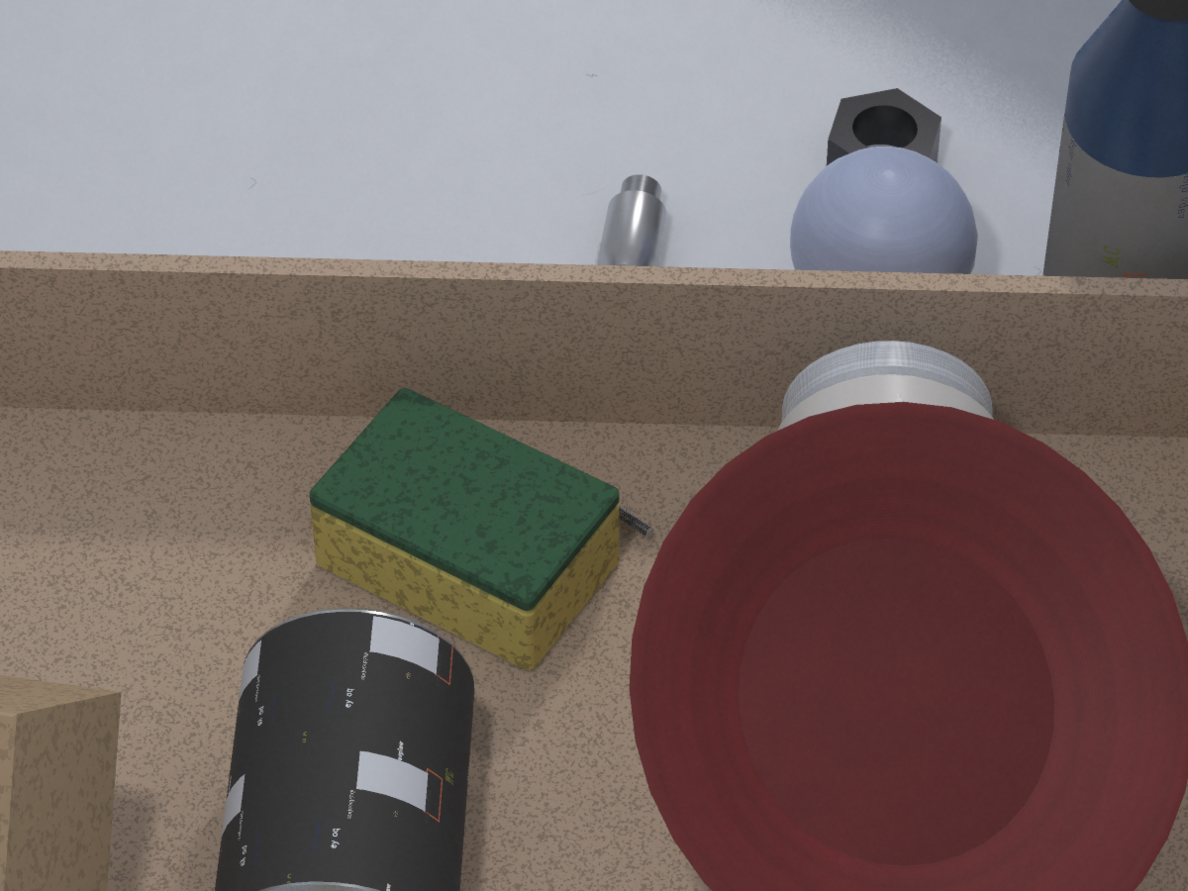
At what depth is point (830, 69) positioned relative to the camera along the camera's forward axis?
137.3 centimetres

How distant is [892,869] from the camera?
42.80 inches

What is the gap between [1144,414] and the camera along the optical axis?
4.062 ft

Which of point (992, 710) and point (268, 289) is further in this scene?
point (268, 289)

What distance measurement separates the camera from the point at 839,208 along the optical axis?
124.1cm

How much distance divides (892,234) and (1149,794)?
238 mm

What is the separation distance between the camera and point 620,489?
1.232m

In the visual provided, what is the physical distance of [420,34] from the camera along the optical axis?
1387 millimetres

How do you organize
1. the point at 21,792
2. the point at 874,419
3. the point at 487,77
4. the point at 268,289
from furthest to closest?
the point at 487,77, the point at 268,289, the point at 874,419, the point at 21,792

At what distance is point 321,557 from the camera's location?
47.37 inches

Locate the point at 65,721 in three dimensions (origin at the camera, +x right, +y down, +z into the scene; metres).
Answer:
(-0.152, 0.080, 1.025)

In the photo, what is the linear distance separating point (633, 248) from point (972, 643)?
241 mm

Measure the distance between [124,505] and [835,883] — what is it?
0.988ft

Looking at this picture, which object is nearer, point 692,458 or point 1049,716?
point 1049,716

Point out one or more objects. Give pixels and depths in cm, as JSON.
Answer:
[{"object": "ball", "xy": [884, 217], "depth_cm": 123.4}, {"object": "sponge", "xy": [465, 528], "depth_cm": 117.1}]

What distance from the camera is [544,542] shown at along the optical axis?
116.7 cm

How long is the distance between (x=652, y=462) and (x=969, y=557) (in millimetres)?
161

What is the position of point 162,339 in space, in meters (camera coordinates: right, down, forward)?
(-0.149, -0.037, 1.227)
